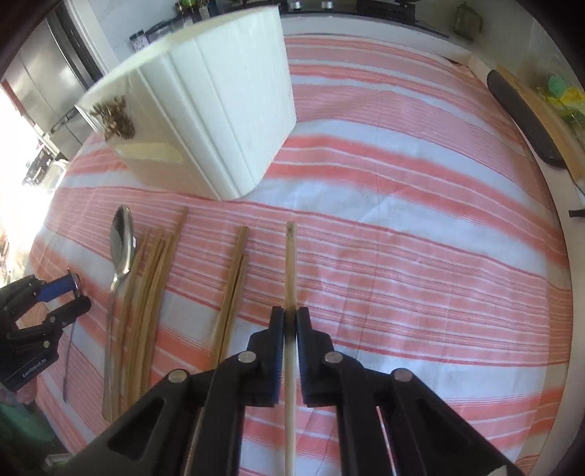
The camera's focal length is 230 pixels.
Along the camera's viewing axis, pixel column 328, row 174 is 0.165 m out.
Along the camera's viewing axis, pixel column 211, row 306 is 0.141 m out.
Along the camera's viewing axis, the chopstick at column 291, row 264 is 0.138 m out.
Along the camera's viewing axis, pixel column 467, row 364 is 0.102 m out.
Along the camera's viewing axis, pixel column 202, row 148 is 0.105 m out.
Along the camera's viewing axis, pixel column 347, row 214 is 0.152 m out.
